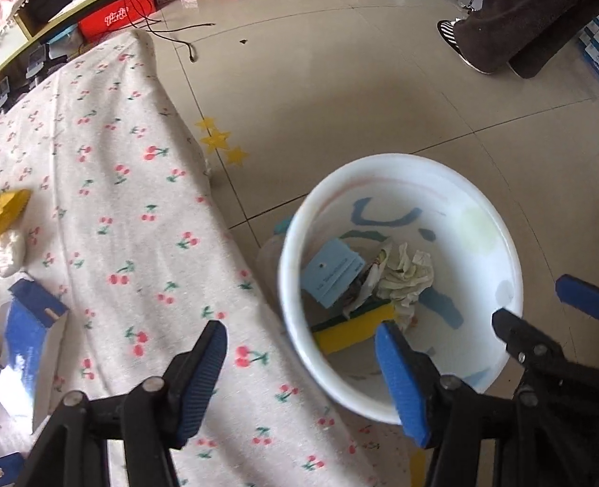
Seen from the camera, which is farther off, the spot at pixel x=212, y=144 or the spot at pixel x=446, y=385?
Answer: spot at pixel x=212, y=144
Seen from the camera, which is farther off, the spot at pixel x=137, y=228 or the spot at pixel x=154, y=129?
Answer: spot at pixel x=154, y=129
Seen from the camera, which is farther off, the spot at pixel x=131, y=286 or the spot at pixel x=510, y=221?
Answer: spot at pixel x=510, y=221
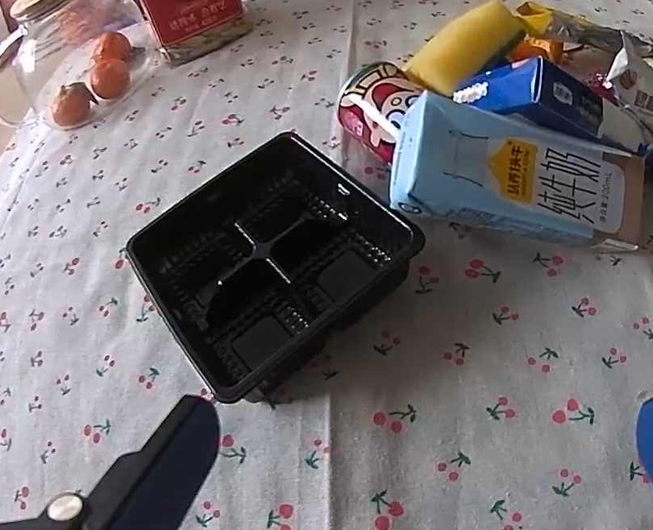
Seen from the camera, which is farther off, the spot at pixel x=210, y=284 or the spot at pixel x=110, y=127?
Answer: spot at pixel x=110, y=127
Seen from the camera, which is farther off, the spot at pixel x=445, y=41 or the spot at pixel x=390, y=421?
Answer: spot at pixel x=445, y=41
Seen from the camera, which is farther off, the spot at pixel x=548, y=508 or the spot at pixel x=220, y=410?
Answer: spot at pixel x=220, y=410
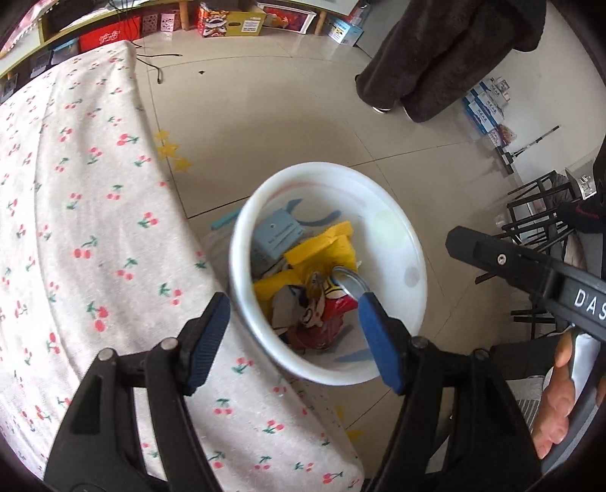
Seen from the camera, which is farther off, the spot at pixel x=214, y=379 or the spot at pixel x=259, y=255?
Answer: spot at pixel x=259, y=255
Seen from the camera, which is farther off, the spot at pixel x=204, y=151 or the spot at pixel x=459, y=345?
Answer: spot at pixel x=459, y=345
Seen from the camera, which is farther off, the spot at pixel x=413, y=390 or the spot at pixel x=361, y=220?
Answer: spot at pixel x=361, y=220
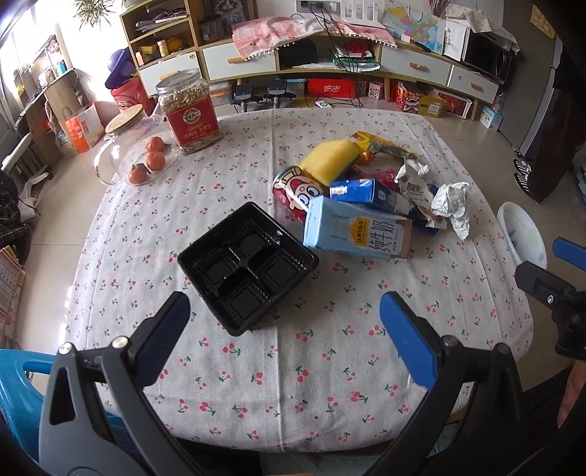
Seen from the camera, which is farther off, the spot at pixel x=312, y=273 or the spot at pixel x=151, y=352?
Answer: spot at pixel x=312, y=273
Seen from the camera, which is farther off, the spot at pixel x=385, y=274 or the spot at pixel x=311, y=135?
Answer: spot at pixel x=311, y=135
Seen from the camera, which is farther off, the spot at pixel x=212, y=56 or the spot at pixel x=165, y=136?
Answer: spot at pixel x=212, y=56
